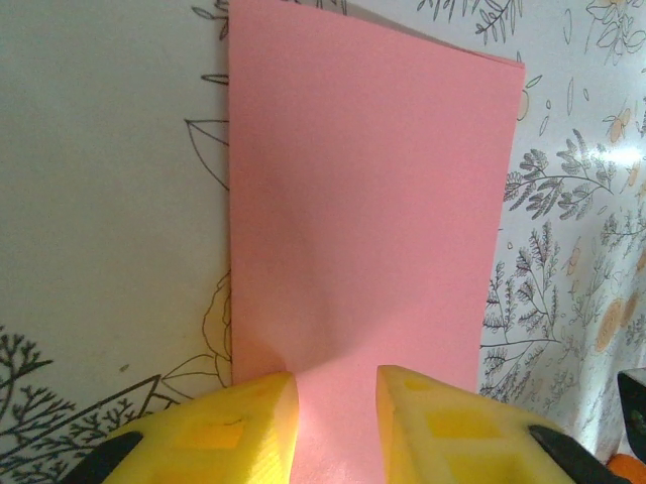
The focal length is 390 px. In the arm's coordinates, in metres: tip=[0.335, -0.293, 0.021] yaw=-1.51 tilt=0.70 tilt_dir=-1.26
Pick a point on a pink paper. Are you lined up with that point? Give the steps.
Pink paper: pixel (373, 131)
Where the gripper would land if lowered straight down: (320, 376)
Gap right in the picture ≈ 0.016 m
Gap up in the picture ≈ 0.058 m
Picture right, in the arm's axes = (cos(yaw), sin(yaw)) = (cos(-1.51), sin(-1.51)) = (0.061, -0.998)
Picture up, in the arm's axes = (-sin(yaw), cos(yaw)) = (0.998, 0.061)
Move = gap right × picture right + gap up × picture up = 0.016 × (0.061, -0.998) + 0.058 × (0.998, 0.061) = (0.059, -0.012) m
New position = tip + move = (0.335, -0.293) + (0.059, -0.012) = (0.394, -0.305) m
Length of the move = √(0.059² + (-0.012)²) = 0.060 m
Lined up (within 0.02 m)? 0.060 ≥ 0.02, so no
